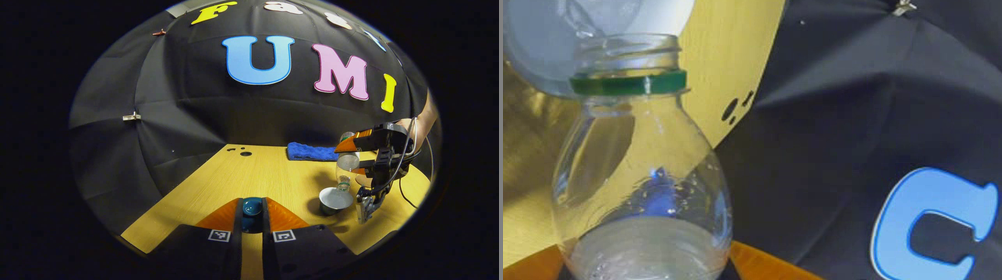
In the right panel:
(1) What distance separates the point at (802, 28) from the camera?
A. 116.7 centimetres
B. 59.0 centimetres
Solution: B
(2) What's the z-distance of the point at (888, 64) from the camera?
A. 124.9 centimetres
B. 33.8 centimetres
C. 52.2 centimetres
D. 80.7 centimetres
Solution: C
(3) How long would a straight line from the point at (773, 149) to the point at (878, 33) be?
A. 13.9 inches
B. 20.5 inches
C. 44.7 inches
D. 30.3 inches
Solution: A
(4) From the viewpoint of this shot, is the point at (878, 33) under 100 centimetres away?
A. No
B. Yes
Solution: B
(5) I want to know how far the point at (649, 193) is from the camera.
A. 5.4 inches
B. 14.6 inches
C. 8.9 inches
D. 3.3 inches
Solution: D
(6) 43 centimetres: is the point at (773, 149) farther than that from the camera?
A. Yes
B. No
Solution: A
